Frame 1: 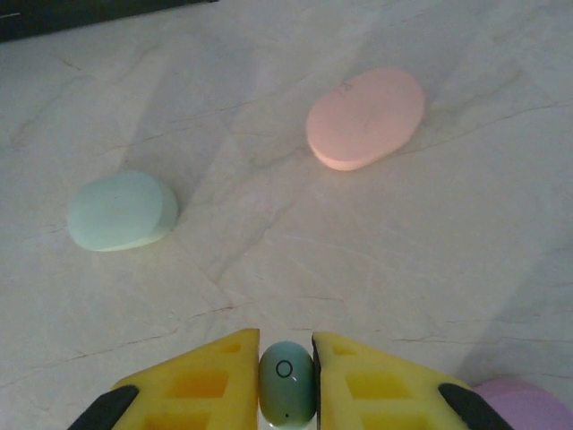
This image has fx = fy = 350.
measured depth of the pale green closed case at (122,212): 18.9 cm
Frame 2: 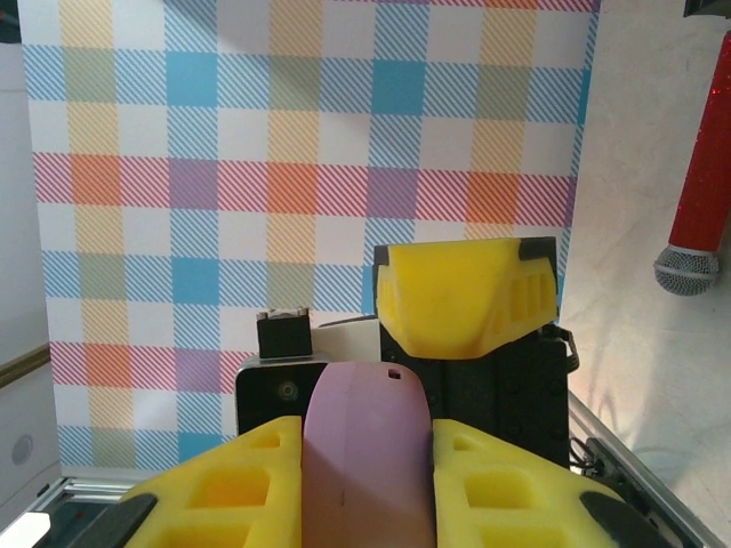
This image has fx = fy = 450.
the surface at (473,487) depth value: 6.7 cm
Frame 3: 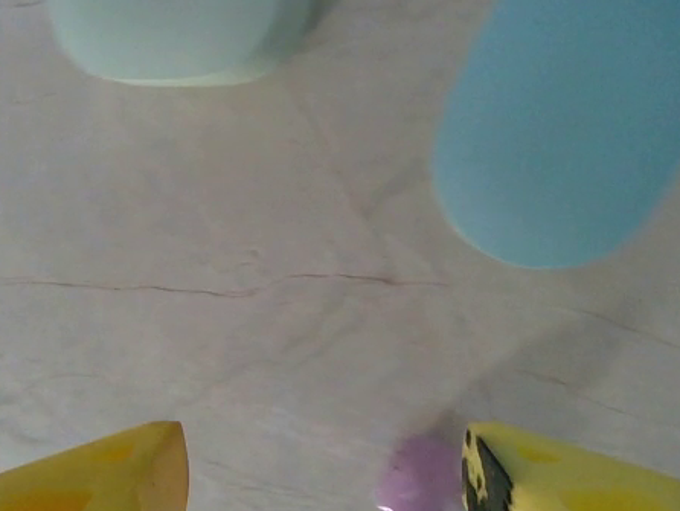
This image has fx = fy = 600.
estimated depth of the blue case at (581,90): 10.1 cm
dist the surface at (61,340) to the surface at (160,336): 3.6 cm
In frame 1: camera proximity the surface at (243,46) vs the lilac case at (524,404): the lilac case at (524,404)
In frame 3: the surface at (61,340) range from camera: 17.7 cm
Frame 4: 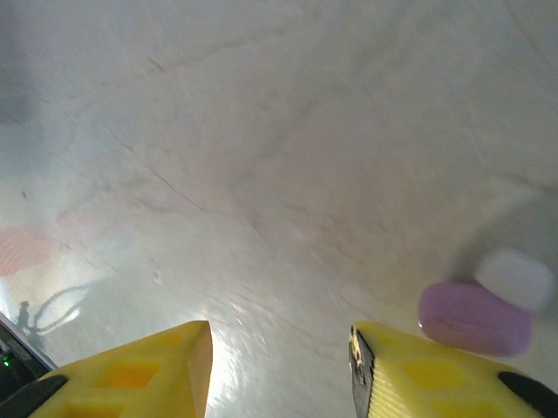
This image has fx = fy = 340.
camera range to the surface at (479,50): 6.6 cm
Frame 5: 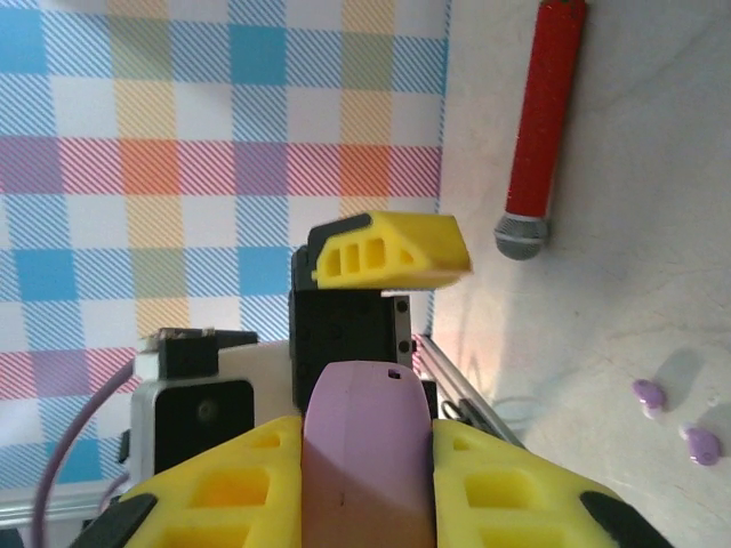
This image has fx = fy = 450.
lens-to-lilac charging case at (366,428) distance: 8.2 cm
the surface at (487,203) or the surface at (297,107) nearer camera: the surface at (487,203)
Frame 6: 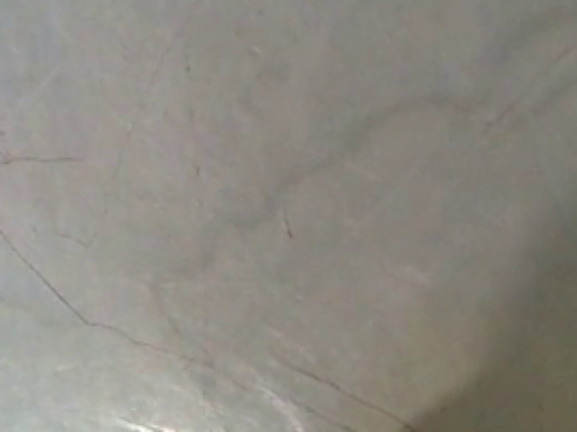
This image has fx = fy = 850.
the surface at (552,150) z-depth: 6.9 cm
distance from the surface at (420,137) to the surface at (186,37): 3.0 cm
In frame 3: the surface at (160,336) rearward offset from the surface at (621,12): 6.9 cm
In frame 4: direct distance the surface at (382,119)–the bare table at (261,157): 3.8 cm
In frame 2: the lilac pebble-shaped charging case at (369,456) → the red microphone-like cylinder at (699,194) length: 45.4 cm
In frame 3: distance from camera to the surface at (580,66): 10.0 cm
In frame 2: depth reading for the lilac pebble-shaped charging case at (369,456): 8.0 cm
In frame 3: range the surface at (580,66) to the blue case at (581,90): 0.4 cm
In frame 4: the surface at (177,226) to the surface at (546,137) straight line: 12.0 cm
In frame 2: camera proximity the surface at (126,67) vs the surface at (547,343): the surface at (547,343)
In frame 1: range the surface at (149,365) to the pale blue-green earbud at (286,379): 15.2 cm
